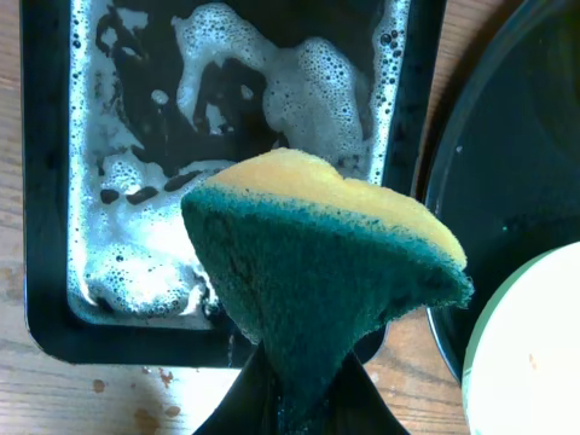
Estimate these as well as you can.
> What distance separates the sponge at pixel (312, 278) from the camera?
6.6 cm
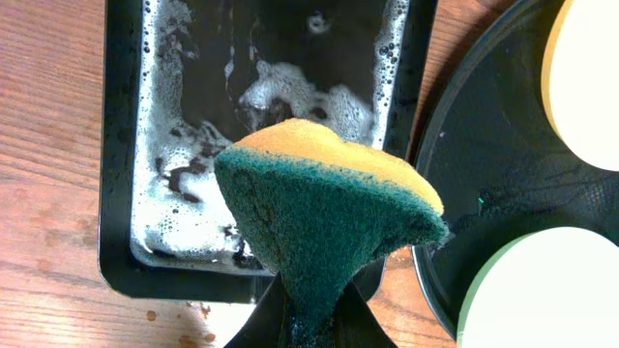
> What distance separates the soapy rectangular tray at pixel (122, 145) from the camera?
19.9 cm
